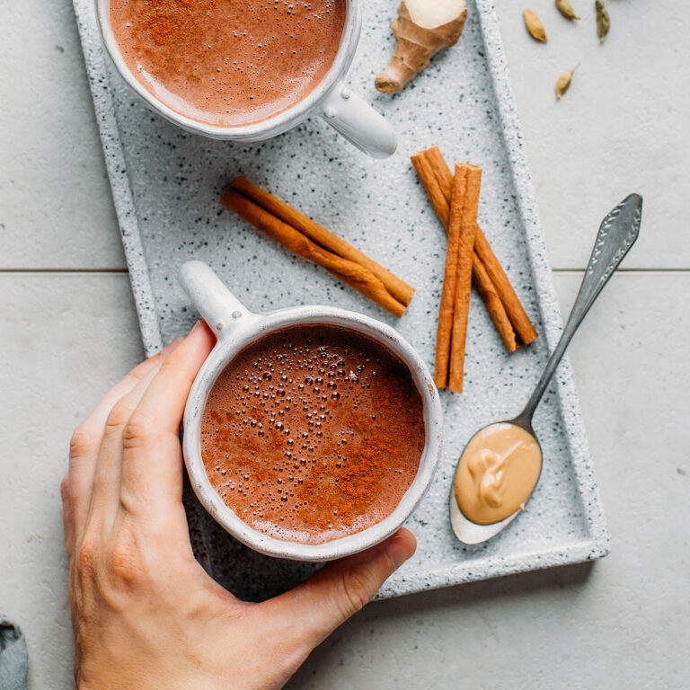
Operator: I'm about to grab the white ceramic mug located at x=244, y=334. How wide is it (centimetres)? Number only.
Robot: 8.1
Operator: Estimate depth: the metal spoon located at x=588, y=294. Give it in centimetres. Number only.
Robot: 40.4
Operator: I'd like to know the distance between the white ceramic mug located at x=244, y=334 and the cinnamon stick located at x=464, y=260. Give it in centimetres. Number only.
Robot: 9.5
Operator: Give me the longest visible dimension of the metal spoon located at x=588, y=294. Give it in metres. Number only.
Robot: 0.146
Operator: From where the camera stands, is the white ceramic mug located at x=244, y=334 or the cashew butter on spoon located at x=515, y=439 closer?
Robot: white ceramic mug
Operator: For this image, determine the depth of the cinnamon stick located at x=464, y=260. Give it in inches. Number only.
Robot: 15.5
